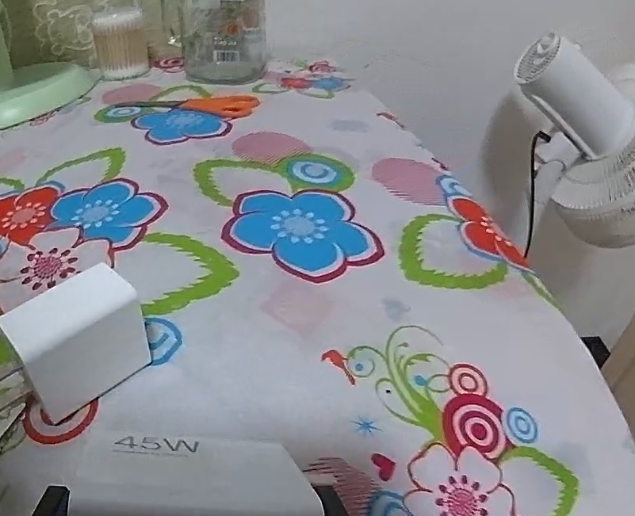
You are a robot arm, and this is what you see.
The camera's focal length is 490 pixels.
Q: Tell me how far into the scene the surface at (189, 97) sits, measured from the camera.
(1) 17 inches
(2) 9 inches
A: (1) 17 inches
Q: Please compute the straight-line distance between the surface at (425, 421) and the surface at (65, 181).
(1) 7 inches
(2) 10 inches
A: (2) 10 inches
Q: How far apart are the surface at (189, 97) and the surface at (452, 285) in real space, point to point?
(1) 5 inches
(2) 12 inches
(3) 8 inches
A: (2) 12 inches
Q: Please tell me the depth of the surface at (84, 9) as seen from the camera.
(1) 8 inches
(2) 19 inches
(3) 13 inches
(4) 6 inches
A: (2) 19 inches
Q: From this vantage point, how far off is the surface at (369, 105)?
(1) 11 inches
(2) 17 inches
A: (2) 17 inches
